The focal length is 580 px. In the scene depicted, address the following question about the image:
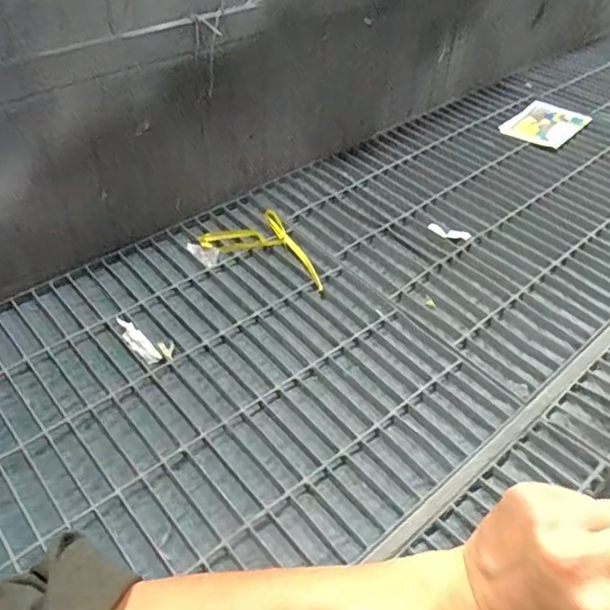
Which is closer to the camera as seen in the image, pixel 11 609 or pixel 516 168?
pixel 11 609

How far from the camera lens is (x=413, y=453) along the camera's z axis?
3.527 ft

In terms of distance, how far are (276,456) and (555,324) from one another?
27.69 inches

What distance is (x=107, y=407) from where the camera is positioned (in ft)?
3.60

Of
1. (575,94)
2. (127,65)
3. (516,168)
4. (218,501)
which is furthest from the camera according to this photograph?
(575,94)

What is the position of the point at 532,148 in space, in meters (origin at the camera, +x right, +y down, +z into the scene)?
(0.718, -0.491, 1.815)

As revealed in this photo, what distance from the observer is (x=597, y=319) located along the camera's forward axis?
1346 millimetres

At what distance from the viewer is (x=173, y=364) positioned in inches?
46.29

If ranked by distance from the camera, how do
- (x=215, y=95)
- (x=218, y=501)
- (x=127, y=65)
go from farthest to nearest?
(x=215, y=95) > (x=127, y=65) > (x=218, y=501)

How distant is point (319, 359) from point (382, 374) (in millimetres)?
136

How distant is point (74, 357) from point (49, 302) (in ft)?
0.66

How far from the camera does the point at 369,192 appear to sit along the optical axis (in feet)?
5.47

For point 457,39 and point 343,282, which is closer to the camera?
point 343,282

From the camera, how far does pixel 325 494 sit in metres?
1.03

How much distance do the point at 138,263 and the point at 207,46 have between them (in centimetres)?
50.9

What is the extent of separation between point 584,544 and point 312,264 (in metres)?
1.20

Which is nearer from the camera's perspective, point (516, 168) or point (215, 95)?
point (215, 95)

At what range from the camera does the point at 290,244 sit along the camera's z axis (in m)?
1.44

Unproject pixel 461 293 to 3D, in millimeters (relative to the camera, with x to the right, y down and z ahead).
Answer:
(368, -27, 1359)

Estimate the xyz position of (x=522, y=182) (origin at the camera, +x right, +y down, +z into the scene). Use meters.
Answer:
(0.624, -0.352, 1.654)

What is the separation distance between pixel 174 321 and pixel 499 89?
1.55 meters

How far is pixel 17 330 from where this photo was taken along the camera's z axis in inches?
48.80

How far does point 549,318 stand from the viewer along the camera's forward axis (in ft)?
4.33
